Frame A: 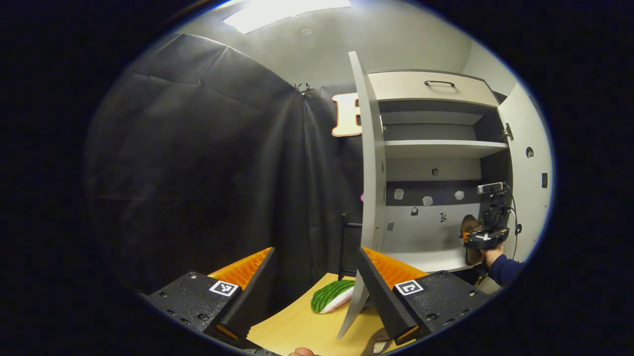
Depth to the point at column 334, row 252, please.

848 mm

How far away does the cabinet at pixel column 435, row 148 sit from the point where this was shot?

402 mm

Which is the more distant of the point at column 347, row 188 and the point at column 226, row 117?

the point at column 347, row 188

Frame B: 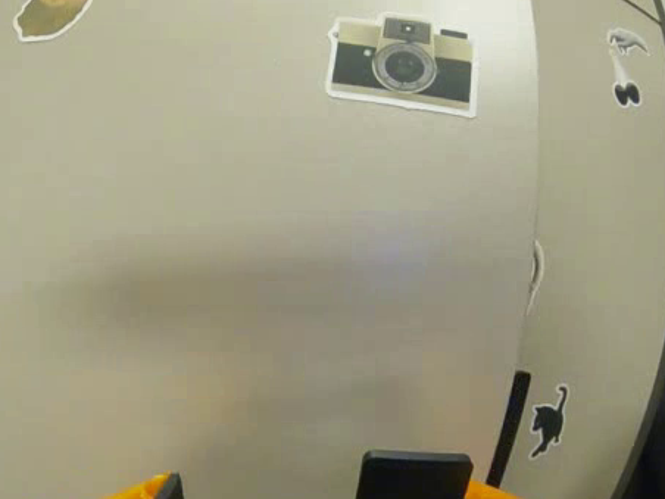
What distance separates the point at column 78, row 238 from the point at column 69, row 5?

113 mm

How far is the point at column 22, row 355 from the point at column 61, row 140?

92 mm

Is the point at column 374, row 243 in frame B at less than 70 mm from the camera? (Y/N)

N

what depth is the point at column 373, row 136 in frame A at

187 mm

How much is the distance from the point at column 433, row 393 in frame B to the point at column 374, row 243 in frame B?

62 mm

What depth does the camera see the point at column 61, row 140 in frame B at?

147 mm

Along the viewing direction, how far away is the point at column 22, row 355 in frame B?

144 mm

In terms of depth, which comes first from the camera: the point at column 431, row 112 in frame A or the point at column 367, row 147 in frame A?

the point at column 367, row 147 in frame A

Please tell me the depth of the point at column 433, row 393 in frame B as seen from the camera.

154 mm

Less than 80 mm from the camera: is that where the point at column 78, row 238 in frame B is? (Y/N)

N

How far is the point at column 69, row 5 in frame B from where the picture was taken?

147 mm

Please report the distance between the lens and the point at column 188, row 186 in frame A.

331 mm

